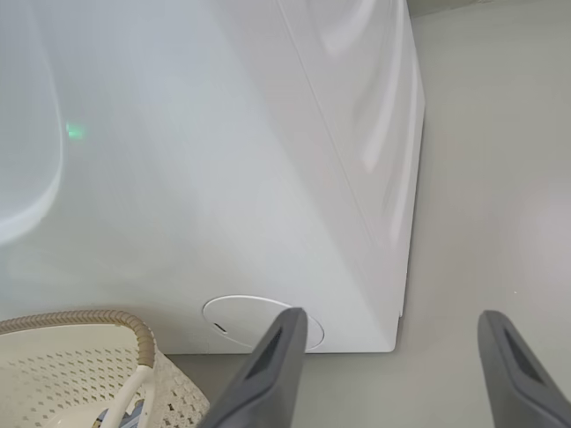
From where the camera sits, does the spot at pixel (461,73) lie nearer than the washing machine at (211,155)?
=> No.
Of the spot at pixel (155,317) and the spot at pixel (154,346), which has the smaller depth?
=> spot at pixel (154,346)
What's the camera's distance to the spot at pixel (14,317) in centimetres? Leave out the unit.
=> 49.1
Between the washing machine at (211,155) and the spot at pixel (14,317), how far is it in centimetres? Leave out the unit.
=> 36.4
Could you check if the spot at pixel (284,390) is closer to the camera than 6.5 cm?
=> No.
